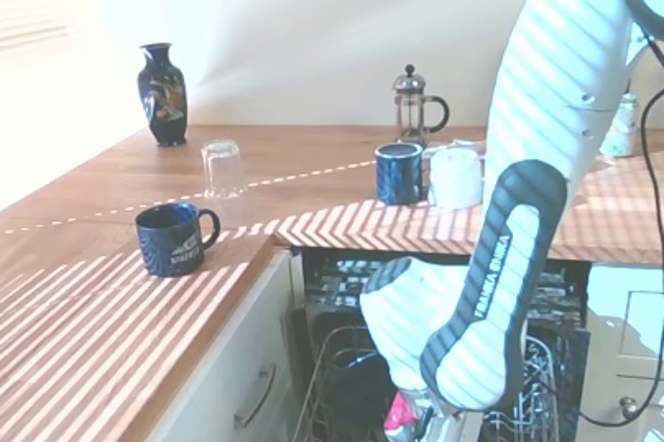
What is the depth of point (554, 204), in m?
0.560
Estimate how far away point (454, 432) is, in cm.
75.8
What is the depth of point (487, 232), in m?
0.582
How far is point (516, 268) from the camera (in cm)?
58.0
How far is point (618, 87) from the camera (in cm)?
56.1
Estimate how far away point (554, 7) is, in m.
0.539
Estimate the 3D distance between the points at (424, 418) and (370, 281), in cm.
16.4
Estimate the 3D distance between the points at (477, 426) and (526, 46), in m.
0.481
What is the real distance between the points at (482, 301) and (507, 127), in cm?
15.9
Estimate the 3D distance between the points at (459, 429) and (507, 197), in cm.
33.8
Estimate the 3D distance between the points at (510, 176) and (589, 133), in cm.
7.9
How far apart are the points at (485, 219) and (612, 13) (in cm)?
19.7
